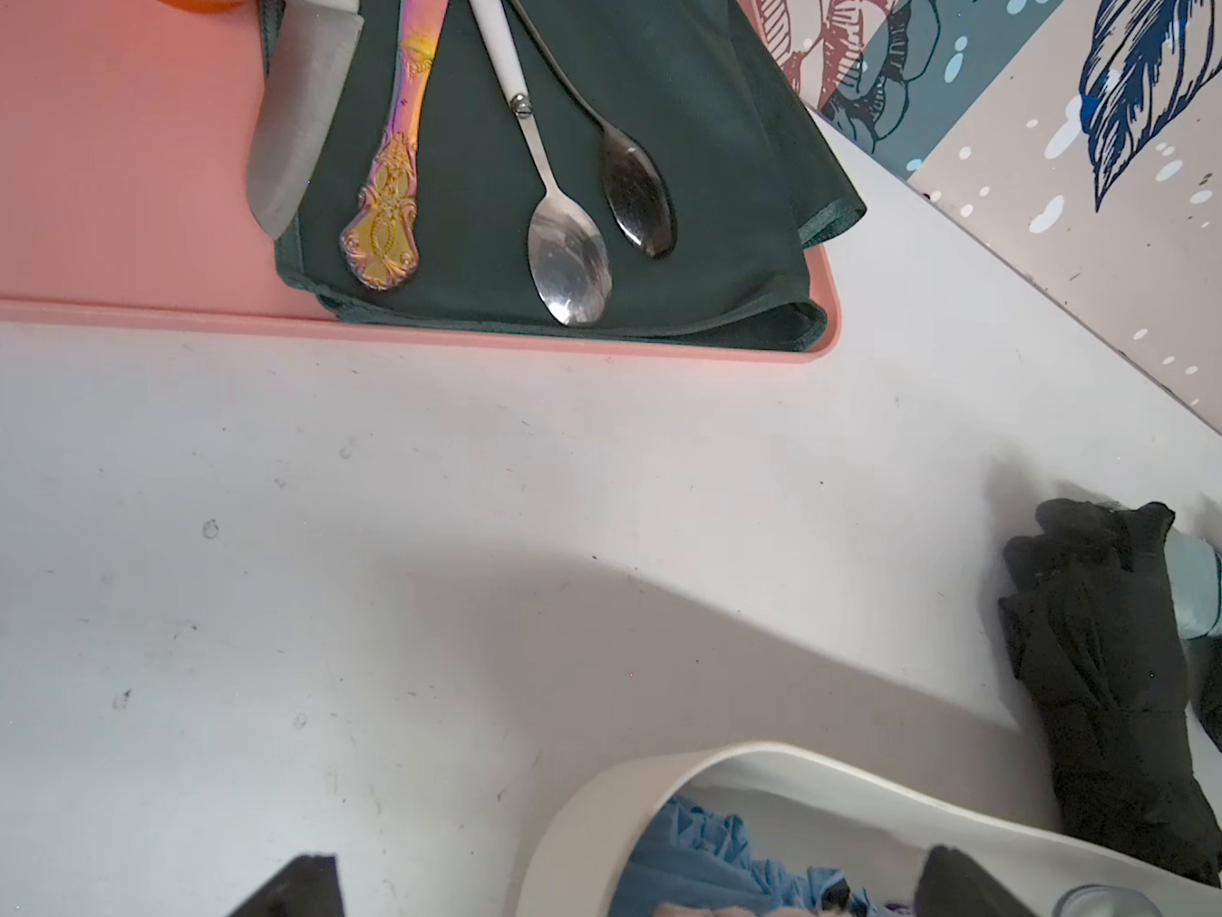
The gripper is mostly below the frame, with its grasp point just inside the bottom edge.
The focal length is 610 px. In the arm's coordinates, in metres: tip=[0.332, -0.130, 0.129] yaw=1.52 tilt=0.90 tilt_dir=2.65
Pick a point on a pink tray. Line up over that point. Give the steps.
Pink tray: pixel (10, 149)
Going straight down, the gripper lands at: (457, 813)
Error right in the image ≈ -0.147 m
Error up in the image ≈ 0.176 m
Image right, in the arm's axes = (cos(yaw), sin(yaw)) = (cos(1.52), sin(1.52)) = (0.051, 0.999)
Image up, in the arm's axes = (-sin(yaw), cos(yaw)) = (-0.999, 0.051)
Move = error right · image right + error up · image up = -0.147 · (0.051, 0.999) + 0.176 · (-0.999, 0.051) = (-0.183, -0.138) m
New position = tip + move = (0.332, -0.130) + (-0.183, -0.138) = (0.149, -0.268) m
Distance to move = √((-0.183)² + (-0.138)²) = 0.229 m
Already lined up (within 0.02 m)? 0.229 ≥ 0.02, so no
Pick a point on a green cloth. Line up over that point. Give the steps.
Green cloth: pixel (669, 62)
Going straight down, the gripper lands at: (457, 813)
Error right in the image ≈ 0.072 m
Error up in the image ≈ 0.323 m
Image right, in the arm's axes = (cos(yaw), sin(yaw)) = (cos(1.52), sin(1.52)) = (0.051, 0.999)
Image up, in the arm's axes = (-sin(yaw), cos(yaw)) = (-0.999, 0.051)
Move = error right · image right + error up · image up = 0.072 · (0.051, 0.999) + 0.323 · (-0.999, 0.051) = (-0.319, 0.088) m
New position = tip + move = (0.332, -0.130) + (-0.319, 0.088) = (0.013, -0.042) m
Distance to move = √((-0.319)² + 0.088²) = 0.331 m
Already lined up (within 0.02 m)? 0.331 ≥ 0.02, so no
